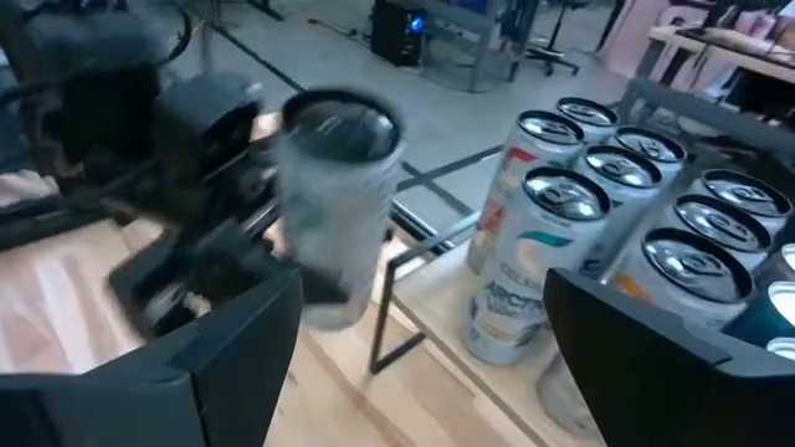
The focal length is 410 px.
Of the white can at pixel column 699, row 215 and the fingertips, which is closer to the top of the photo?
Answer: The white can at pixel column 699, row 215 is nearer the top of the photo than the fingertips.
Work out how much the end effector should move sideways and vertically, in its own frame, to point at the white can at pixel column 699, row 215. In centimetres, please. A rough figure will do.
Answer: The in-plane displacement from the gripper axis to the white can at pixel column 699, row 215 amounts to 18 centimetres to the right and 3 centimetres down.
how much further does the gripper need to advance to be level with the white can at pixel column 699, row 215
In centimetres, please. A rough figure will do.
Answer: 14 centimetres.
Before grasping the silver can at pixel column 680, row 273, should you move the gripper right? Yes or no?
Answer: yes
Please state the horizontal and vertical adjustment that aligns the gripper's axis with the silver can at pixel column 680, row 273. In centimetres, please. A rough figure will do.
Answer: It's 14 centimetres to the right and 4 centimetres down in the gripper's frame.
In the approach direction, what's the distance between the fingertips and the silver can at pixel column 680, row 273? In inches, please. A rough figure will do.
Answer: Approx. 4 inches.
